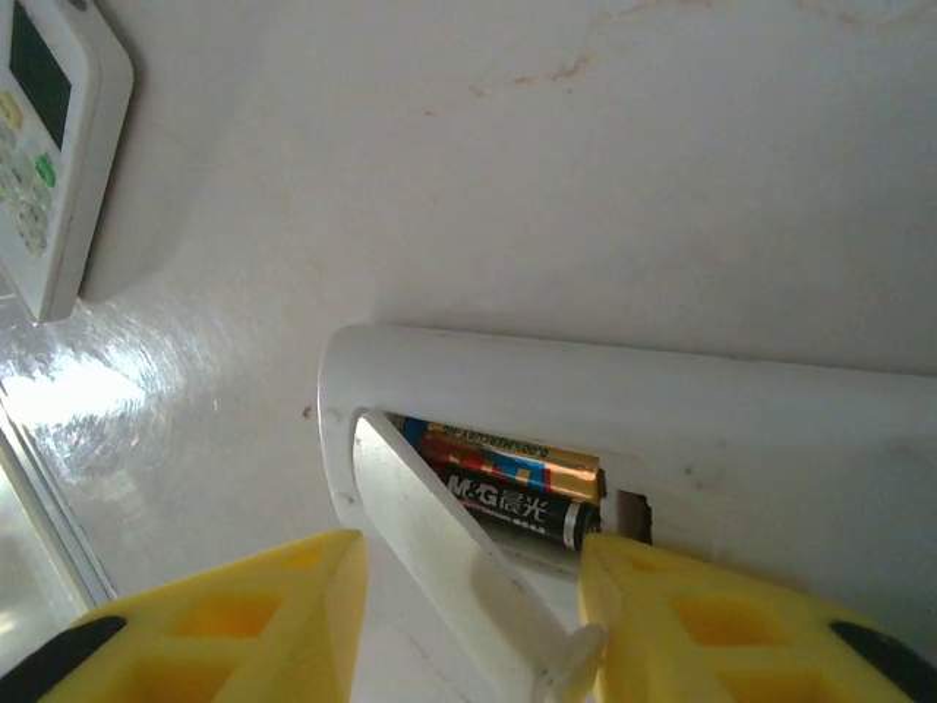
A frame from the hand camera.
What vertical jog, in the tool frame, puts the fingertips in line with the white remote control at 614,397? Up 0.027 meters
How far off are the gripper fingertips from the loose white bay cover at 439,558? 0.006 meters
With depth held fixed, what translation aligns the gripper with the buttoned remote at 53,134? Left 0.131 meters and up 0.053 meters
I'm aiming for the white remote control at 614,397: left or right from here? Right
